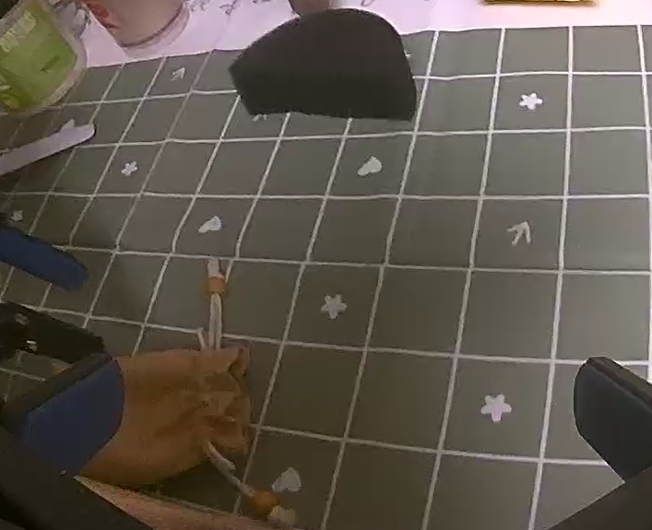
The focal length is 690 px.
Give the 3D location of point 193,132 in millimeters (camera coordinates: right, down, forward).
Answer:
(-99, -97, 499)

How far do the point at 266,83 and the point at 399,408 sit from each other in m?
0.24

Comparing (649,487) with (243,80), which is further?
(243,80)

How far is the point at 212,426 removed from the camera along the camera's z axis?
340 millimetres

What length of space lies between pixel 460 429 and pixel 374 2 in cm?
34.2

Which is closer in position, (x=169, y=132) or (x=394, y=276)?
(x=394, y=276)

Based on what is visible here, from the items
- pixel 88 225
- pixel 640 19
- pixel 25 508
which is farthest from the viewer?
pixel 88 225

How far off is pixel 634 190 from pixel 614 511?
32.3 centimetres

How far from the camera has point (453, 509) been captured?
0.985 feet

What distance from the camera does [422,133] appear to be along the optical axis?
1.389 feet

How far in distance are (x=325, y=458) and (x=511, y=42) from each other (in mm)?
296

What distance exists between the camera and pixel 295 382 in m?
0.36

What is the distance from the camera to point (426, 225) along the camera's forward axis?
38.7cm

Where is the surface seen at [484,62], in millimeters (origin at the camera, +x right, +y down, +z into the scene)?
(106, -134, 438)

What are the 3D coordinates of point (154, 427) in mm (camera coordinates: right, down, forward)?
(-90, 86, 350)

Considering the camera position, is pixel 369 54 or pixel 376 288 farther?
pixel 369 54

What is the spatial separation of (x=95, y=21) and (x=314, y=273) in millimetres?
429

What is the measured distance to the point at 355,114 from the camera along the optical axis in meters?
0.45

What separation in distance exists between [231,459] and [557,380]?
0.17 metres

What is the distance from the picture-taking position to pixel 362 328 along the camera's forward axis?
36.5cm

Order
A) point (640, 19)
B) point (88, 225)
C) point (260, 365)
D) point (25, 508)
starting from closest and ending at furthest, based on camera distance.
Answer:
point (25, 508) < point (260, 365) < point (640, 19) < point (88, 225)

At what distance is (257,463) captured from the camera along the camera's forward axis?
345mm

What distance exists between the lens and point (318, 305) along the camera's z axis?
1.252 ft
